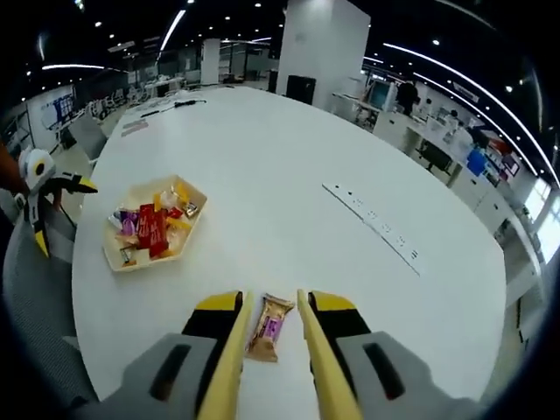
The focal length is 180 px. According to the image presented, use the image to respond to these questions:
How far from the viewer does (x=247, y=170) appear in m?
0.421

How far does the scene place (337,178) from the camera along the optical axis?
44.0cm

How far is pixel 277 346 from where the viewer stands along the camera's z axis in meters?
0.178

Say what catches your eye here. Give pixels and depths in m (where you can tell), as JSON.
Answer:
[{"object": "wrapped snack bar", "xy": [264, 326], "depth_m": 0.180}, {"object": "beige hexagonal tray", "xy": [120, 259]}, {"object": "long white power strip", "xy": [372, 227], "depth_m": 0.334}, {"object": "white worktop", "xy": [289, 218], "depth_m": 0.329}]

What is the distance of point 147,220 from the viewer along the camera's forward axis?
26.0 centimetres

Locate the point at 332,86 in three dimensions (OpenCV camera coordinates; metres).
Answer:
(0.833, -1.921, 2.245)

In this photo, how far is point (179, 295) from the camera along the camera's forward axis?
0.206 metres

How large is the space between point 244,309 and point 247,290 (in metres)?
0.158

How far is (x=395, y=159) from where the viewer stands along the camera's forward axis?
2.011 feet

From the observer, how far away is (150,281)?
0.208 metres

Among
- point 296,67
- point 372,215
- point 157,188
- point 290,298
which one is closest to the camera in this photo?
point 290,298

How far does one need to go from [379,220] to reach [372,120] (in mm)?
3242

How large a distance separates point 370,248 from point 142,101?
594.5cm

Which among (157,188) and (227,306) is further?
(157,188)

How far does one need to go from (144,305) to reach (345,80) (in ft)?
9.397

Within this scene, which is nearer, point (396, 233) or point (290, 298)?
point (290, 298)

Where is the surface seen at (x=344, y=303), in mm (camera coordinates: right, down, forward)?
(36, 50, 87)

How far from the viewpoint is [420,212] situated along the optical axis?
1.285 ft
